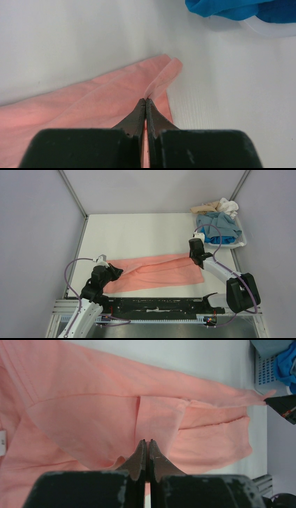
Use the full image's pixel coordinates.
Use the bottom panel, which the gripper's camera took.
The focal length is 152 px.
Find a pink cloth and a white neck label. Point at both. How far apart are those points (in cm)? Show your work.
Pink cloth: pixel (105, 420), depth ≈ 21.4 cm
White neck label: pixel (1, 442), depth ≈ 15.5 cm
Difference across the image ≈ 9.2 cm
Depth difference = 21.4 − 15.5 = 5.9 cm
Straight-line distance = √(difference across the image² + depth difference²) = √(9.2² + 5.9²) = 10.9 cm
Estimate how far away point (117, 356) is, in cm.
23.0
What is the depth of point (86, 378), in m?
0.20
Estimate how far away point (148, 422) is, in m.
0.25
